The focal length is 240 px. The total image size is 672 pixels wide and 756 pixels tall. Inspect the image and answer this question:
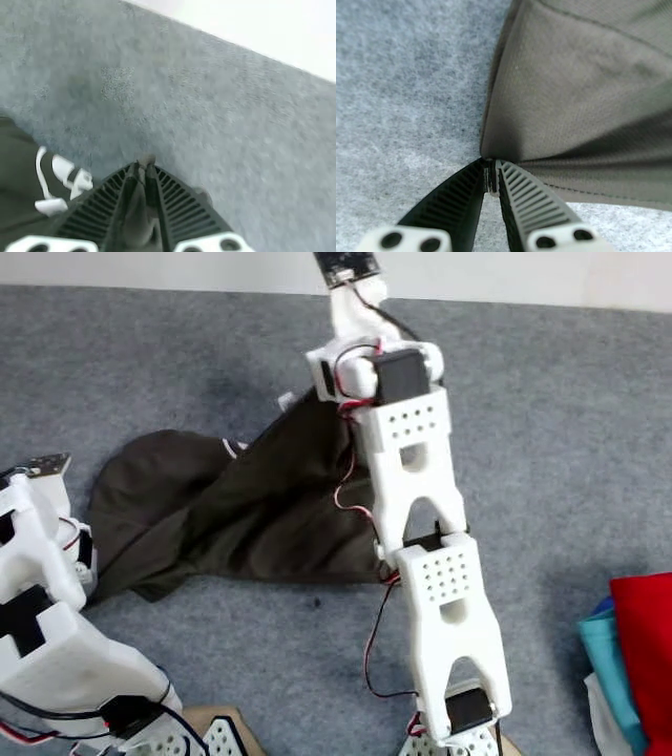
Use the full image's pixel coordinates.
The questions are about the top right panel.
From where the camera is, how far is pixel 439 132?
0.358 feet

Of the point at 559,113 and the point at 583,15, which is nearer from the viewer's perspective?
the point at 583,15

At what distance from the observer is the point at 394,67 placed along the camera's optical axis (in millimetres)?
91

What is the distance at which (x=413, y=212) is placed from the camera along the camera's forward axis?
8.4 cm

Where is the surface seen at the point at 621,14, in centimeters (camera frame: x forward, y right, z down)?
(8.6, 4.2, -4.0)

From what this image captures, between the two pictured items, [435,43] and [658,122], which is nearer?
[435,43]

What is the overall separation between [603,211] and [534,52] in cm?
11.1

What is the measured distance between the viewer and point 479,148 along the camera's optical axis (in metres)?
0.115

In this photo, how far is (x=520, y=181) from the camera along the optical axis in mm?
101

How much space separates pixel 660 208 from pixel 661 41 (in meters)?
0.102

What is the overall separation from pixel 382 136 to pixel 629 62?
11.0 centimetres

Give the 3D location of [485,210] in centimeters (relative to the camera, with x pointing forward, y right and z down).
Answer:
(14.1, -1.1, 5.0)

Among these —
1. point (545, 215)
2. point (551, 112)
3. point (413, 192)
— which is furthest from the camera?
point (413, 192)

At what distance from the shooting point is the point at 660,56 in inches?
3.67

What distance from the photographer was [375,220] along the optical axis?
142 mm

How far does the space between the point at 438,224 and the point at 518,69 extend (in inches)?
2.54

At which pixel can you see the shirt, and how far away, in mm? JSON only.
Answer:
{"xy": [583, 100], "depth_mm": 104}

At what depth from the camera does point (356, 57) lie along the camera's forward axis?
88 mm
